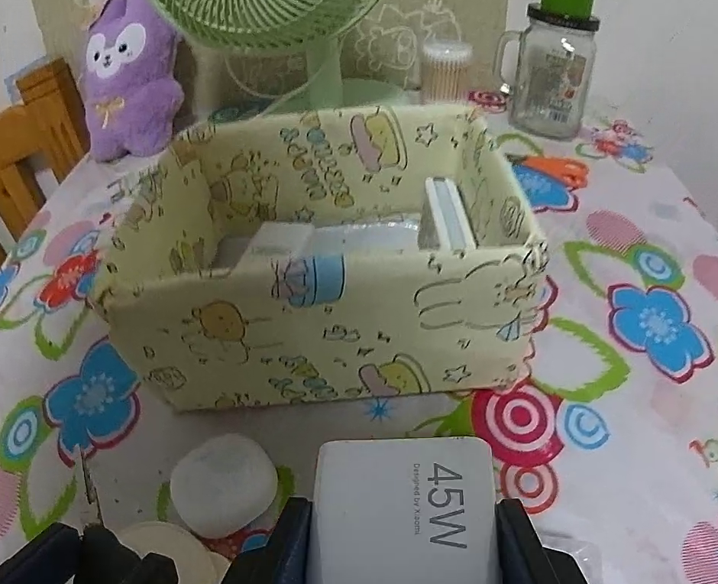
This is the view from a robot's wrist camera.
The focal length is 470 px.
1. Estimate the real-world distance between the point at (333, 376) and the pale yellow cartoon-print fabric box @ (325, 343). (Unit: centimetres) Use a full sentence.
The point at (333, 376) and the pale yellow cartoon-print fabric box @ (325, 343) sit about 2.6 centimetres from each other.
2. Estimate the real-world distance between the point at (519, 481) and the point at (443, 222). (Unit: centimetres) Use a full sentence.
The point at (519, 481) and the point at (443, 222) sit about 14.7 centimetres from each other.
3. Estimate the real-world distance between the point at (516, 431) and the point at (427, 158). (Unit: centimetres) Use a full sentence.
The point at (516, 431) and the point at (427, 158) sit about 18.0 centimetres from each other.
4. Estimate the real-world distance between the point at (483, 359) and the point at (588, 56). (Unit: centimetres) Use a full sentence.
The point at (483, 359) and the point at (588, 56) sit about 35.2 centimetres from each other.
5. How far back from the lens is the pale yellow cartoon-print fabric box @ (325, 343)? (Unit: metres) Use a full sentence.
Seen from the camera, the pale yellow cartoon-print fabric box @ (325, 343) lies at a depth of 0.203 metres.
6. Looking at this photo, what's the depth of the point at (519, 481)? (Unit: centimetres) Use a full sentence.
The point at (519, 481) has a depth from the camera of 20.4 centimetres.
